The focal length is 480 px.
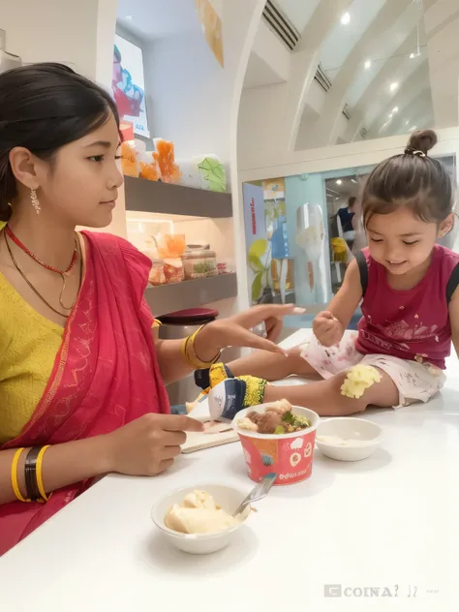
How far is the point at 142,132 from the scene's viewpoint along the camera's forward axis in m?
2.94

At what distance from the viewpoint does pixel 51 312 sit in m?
0.95

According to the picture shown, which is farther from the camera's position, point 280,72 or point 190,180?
point 280,72

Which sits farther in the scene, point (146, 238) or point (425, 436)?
point (146, 238)

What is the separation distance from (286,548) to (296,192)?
137 inches

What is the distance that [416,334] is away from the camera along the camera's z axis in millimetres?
1318

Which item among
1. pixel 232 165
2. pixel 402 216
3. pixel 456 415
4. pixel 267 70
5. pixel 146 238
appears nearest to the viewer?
pixel 456 415

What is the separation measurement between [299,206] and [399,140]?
2.85 ft

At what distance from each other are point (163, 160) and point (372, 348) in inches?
60.7

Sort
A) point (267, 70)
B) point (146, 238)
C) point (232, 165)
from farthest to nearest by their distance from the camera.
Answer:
1. point (267, 70)
2. point (232, 165)
3. point (146, 238)

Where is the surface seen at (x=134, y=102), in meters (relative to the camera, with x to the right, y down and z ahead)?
(-0.56, -1.20, 2.85)

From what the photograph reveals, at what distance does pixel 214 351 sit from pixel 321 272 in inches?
114

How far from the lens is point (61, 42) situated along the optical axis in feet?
4.92

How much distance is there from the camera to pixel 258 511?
66 cm

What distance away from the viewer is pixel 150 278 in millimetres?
2250

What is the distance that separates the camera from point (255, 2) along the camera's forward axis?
8.78ft

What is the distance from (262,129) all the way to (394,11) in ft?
4.37

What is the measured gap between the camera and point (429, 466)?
772 mm

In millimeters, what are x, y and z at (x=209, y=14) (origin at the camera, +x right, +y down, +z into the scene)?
(-78, -1149, 1897)

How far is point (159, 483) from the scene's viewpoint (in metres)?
0.76

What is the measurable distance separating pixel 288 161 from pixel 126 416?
3143 millimetres

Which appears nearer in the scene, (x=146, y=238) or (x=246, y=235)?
(x=146, y=238)

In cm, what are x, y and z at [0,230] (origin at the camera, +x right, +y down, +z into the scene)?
(-47, -15, 99)
